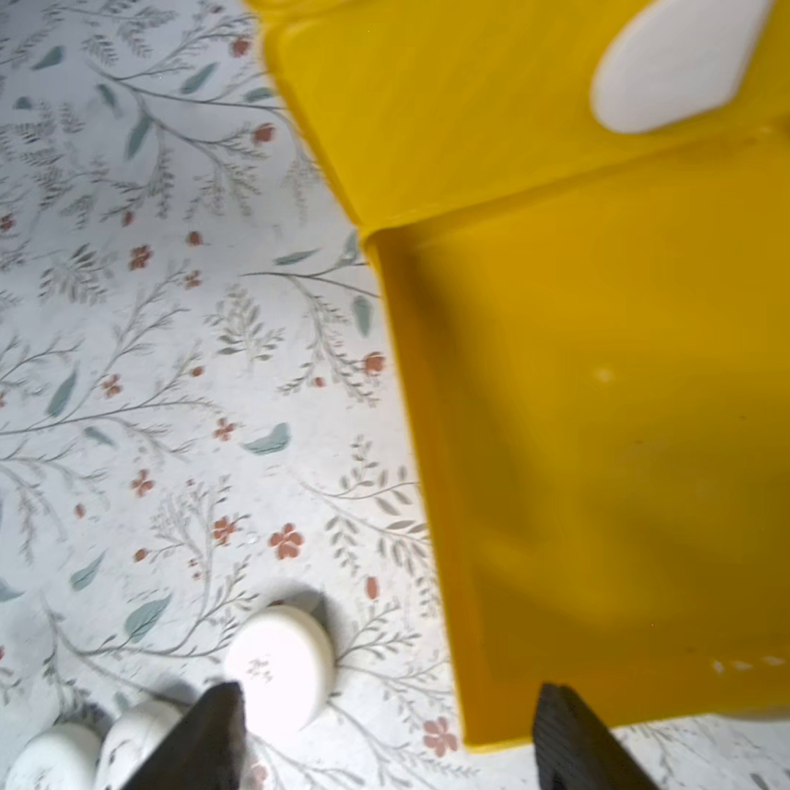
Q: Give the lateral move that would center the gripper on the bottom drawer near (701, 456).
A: About 5 in right, I think.
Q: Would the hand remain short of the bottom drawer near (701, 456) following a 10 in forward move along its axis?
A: no
